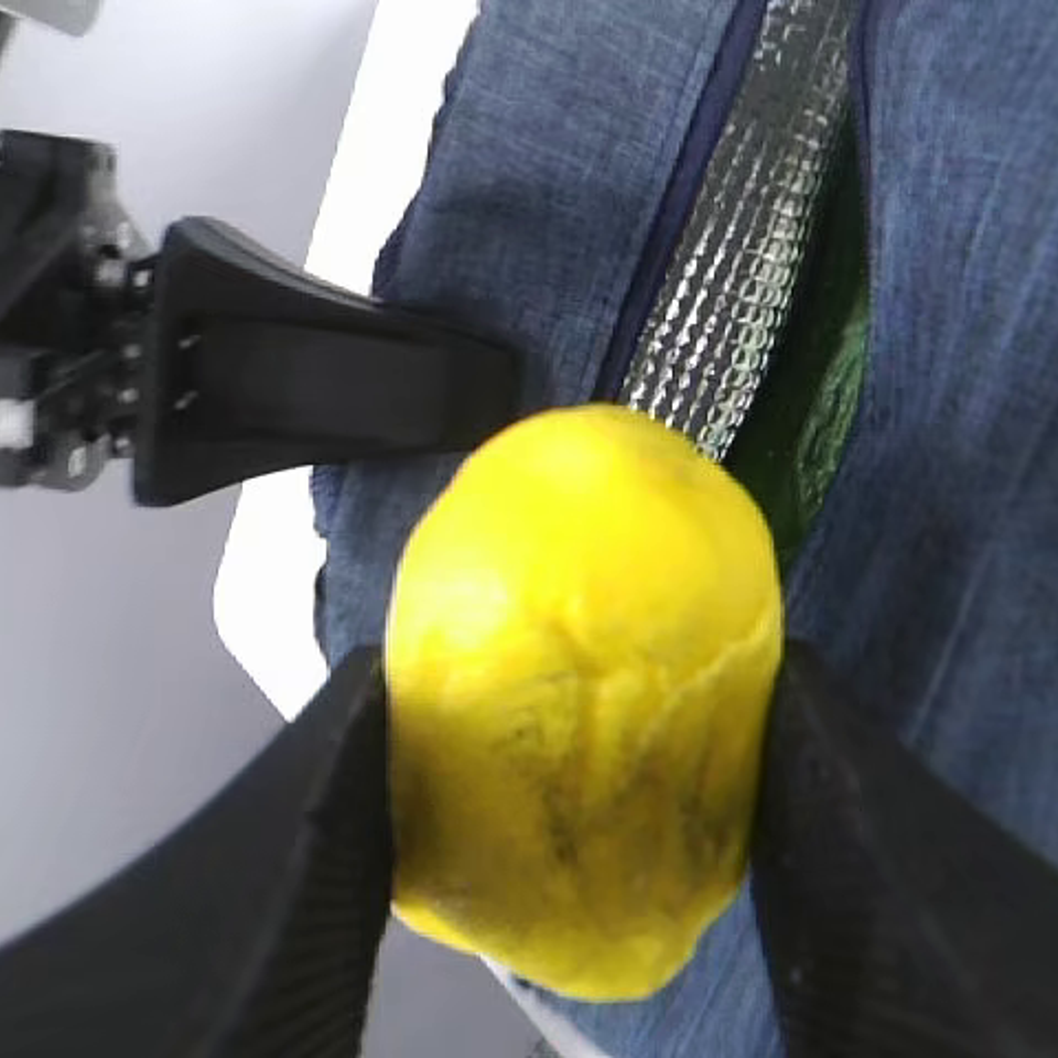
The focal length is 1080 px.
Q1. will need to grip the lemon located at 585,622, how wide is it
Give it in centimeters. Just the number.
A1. 3.7

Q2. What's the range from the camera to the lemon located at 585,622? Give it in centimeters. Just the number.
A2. 10.4

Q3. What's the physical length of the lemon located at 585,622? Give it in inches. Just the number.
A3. 2.4

